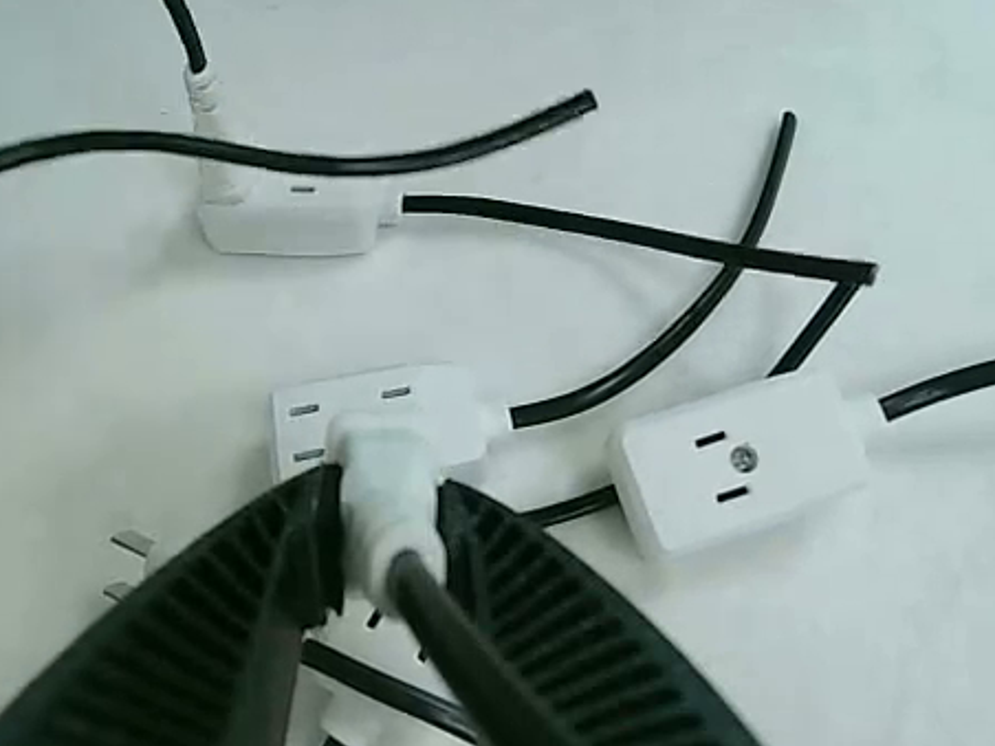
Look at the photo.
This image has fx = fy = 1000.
Estimate the plug seen at <718, 469>'s real width, not how big it looks in the image. 2.9 cm.
What is the longest measurement of the plug seen at <718, 469>? 5.3 cm.
